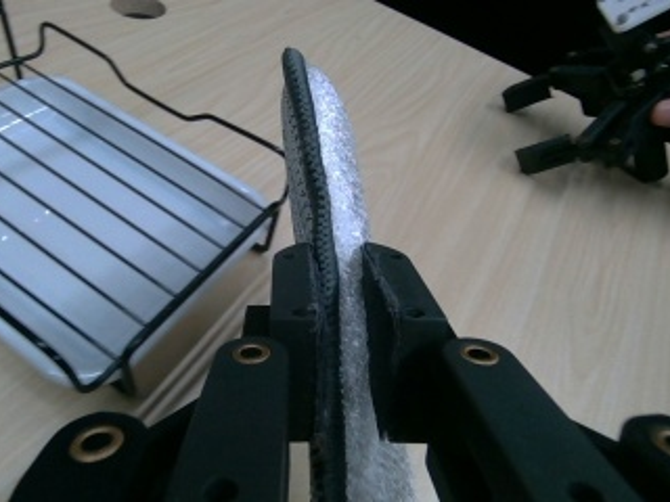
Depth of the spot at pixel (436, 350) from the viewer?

About 7.7 cm

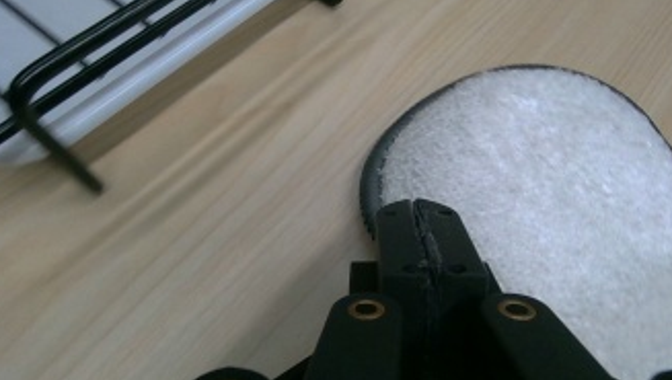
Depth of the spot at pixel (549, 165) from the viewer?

About 13.4 cm

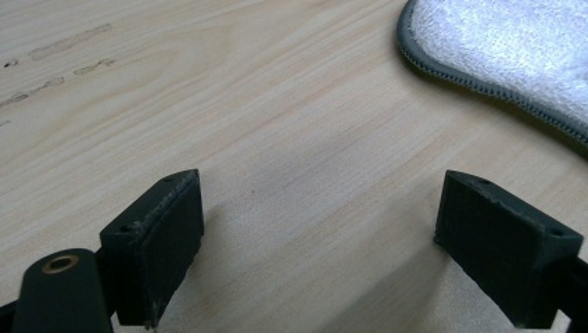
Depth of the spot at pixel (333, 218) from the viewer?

About 10.7 cm

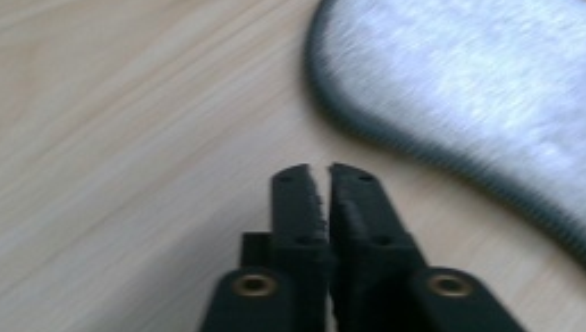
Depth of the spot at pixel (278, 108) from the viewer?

About 15.1 cm

